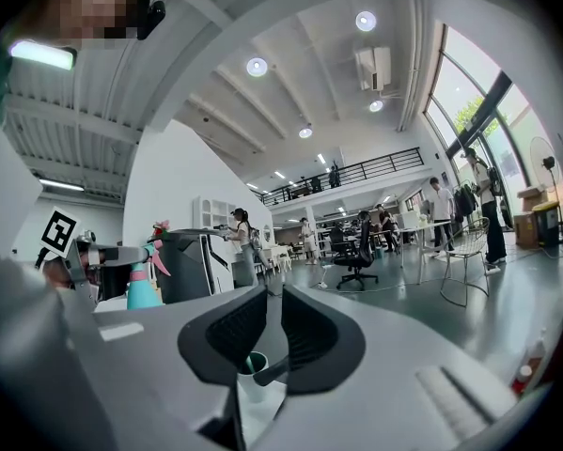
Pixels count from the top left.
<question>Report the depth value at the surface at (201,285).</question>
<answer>107.9 cm</answer>
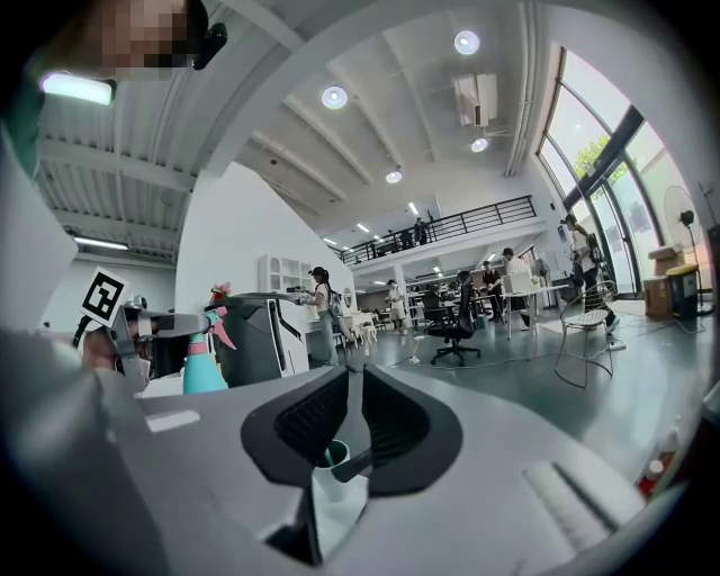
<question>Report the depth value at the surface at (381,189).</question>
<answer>614.6 cm</answer>
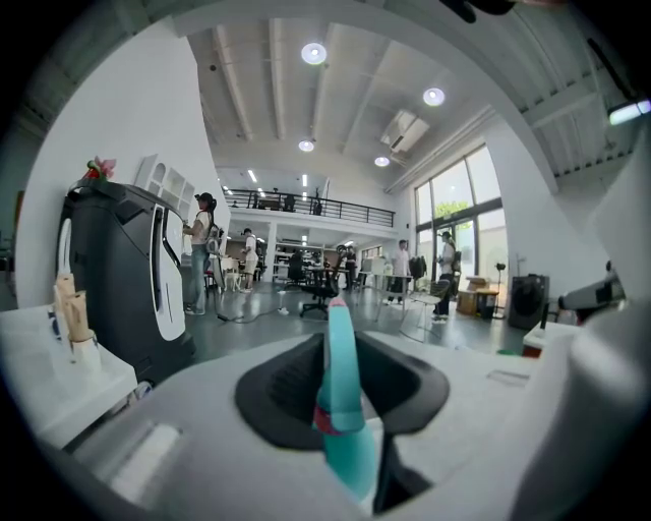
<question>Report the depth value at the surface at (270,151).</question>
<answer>525.7 cm</answer>
